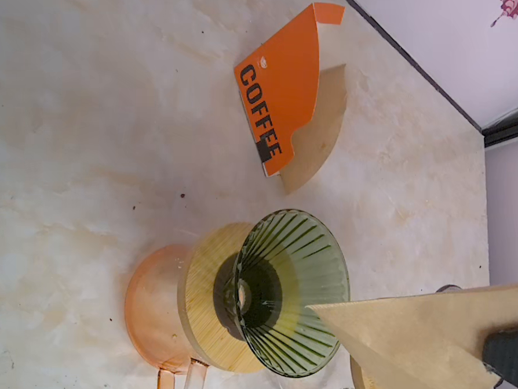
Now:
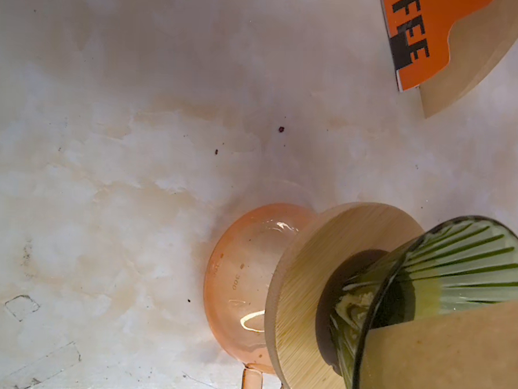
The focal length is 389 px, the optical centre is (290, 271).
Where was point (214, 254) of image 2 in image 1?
[132, 282]
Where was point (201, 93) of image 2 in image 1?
[122, 167]
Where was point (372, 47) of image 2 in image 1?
[244, 148]
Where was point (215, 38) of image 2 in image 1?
[133, 133]
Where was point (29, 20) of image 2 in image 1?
out of view
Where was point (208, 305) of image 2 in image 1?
[127, 323]
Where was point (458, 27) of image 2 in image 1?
[295, 135]
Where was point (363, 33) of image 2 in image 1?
[236, 138]
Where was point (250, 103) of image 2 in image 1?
[158, 177]
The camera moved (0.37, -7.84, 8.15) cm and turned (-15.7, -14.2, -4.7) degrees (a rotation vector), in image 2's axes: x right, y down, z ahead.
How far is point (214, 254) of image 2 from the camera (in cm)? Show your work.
Match in image 1: (132, 282)
Lens distortion: small
Without the rotation = (132, 282) rotated by (15.7, 14.2, 4.7) degrees = (237, 167)
Shift in y = 167 - 254 = -87 px
Pixels from centre = 167 - 271 = -104 px
Depth = (focal length * move down - pixels from centre * move ahead) / shift = (389 * (-7.84) - (-104) * 8.15) / (-87) = (-3049.76 - (-847.6)) / (-87) = -2202.16 / (-87) = 25.3 cm
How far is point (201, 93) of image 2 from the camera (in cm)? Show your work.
Match in image 1: (122, 167)
Lens distortion: small, but non-square pixels can throw off triangulation
Estimated depth ~ 23.2 cm
